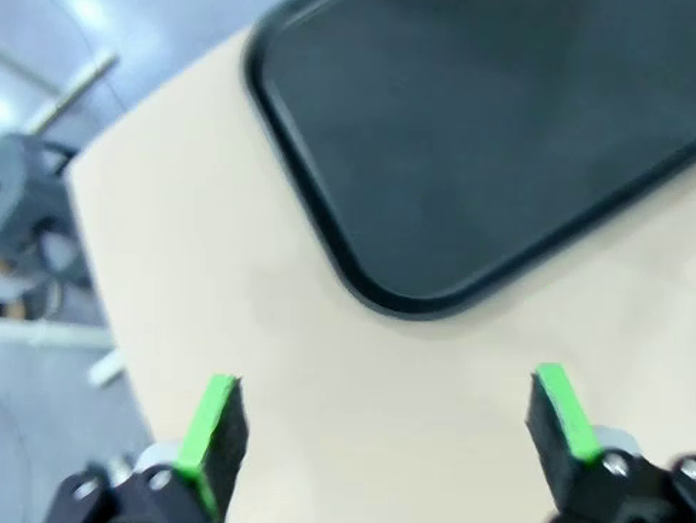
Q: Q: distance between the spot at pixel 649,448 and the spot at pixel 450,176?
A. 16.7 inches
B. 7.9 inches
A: B
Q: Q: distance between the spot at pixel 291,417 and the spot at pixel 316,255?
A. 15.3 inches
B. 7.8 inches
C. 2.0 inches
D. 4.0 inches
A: D
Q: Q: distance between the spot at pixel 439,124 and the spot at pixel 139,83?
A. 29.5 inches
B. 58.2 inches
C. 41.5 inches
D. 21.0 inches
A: B
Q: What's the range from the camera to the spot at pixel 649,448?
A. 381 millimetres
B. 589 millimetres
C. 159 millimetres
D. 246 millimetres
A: D
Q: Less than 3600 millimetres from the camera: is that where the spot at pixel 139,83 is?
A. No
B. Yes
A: B
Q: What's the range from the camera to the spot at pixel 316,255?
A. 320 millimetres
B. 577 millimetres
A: A
